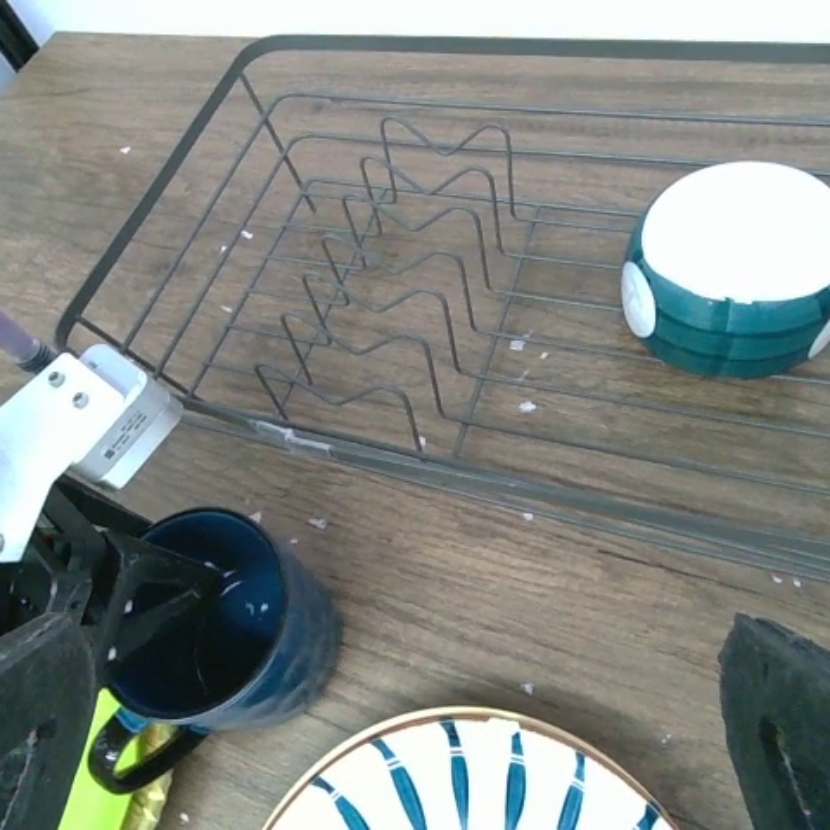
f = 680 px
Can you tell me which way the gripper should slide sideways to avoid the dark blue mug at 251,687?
Right.
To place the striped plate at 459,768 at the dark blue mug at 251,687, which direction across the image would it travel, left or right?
Left.
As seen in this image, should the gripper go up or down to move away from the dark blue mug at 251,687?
Up.
